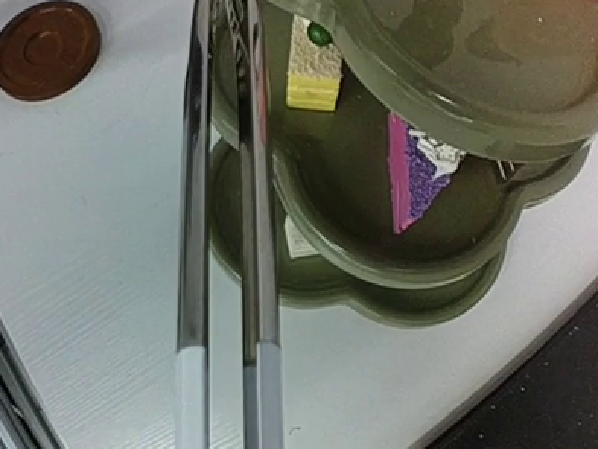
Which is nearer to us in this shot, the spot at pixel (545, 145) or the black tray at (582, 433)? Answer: spot at pixel (545, 145)
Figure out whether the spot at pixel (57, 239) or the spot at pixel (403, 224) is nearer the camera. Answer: spot at pixel (403, 224)
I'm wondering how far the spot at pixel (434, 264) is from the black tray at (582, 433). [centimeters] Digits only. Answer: 27.2
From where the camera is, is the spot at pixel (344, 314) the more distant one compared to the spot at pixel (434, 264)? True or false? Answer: true
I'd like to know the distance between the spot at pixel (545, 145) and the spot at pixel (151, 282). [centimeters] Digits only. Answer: 31.2
